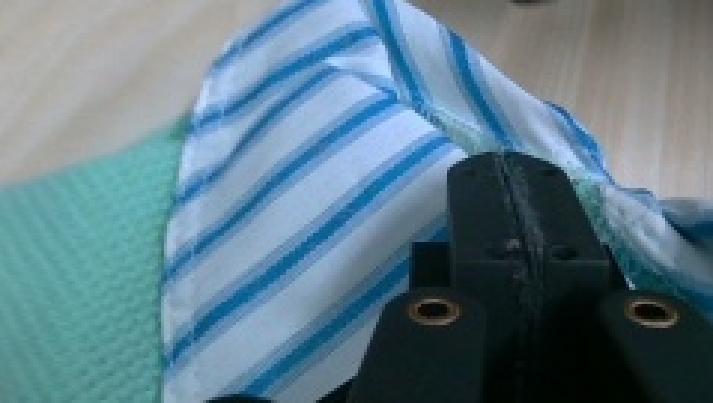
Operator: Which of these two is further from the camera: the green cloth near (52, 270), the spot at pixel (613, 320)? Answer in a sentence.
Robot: The green cloth near (52, 270) is further.
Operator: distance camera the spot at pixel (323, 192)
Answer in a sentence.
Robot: I'd say 13.5 cm.
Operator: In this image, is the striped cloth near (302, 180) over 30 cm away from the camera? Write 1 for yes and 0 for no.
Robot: 0
